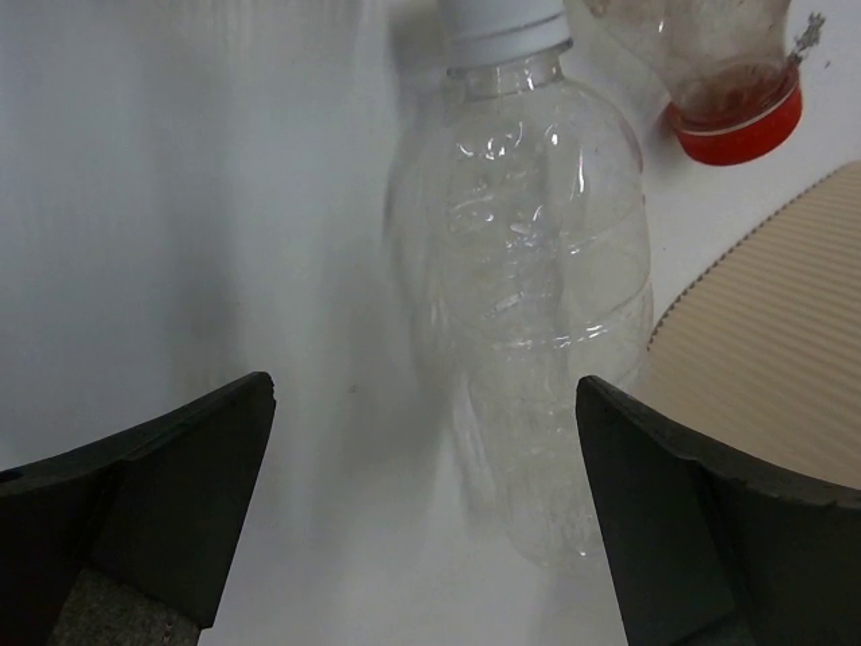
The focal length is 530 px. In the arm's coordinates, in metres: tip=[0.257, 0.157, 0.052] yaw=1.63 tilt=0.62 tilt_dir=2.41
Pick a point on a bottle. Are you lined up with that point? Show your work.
Bottle: at (521, 117)
Going straight down, the gripper lands at: (370, 326)
Error right in the image ≈ 0.032 m
Error up in the image ≈ 0.069 m
Image right, in the arm's axes = (cos(yaw), sin(yaw)) = (cos(1.63), sin(1.63)) = (-0.059, 0.998)
Image up, in the arm's axes = (-sin(yaw), cos(yaw)) = (-0.998, -0.059)
Move = error right · image right + error up · image up = 0.032 · (-0.059, 0.998) + 0.069 · (-0.998, -0.059) = (-0.071, 0.028) m
New position = tip + move = (0.257, 0.157) + (-0.071, 0.028) = (0.186, 0.185) m
Distance to move = √((-0.071)² + 0.028²) = 0.076 m
Lined up (within 0.02 m)? 0.076 ≥ 0.02, so no
